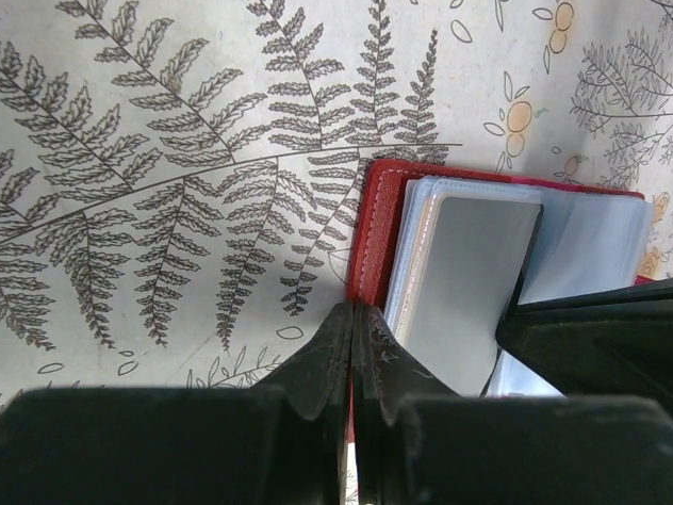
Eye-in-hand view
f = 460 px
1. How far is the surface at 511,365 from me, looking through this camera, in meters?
0.198 meters
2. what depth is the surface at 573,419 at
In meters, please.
0.031 meters
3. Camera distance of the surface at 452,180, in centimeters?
14.7 centimeters
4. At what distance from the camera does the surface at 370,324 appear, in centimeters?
11.8 centimeters
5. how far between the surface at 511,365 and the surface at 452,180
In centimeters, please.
9.8 centimeters
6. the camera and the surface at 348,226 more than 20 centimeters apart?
no
